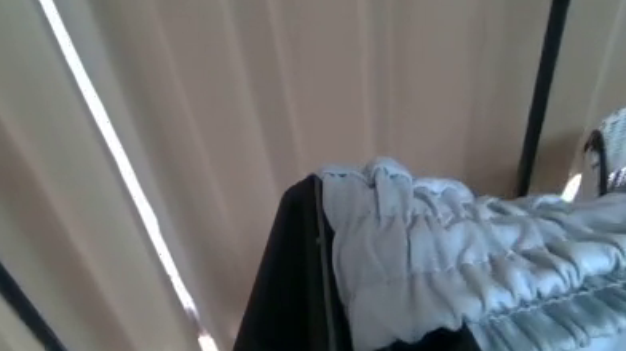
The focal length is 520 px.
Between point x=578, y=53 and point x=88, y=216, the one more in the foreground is point x=88, y=216.
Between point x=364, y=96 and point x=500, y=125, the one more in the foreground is point x=364, y=96.
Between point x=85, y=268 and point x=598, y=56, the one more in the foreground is point x=85, y=268.
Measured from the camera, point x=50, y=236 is 79 centimetres away.
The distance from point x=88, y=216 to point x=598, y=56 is 99 centimetres.
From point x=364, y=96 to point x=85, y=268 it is 54 centimetres.
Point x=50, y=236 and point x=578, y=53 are 100 centimetres apart.
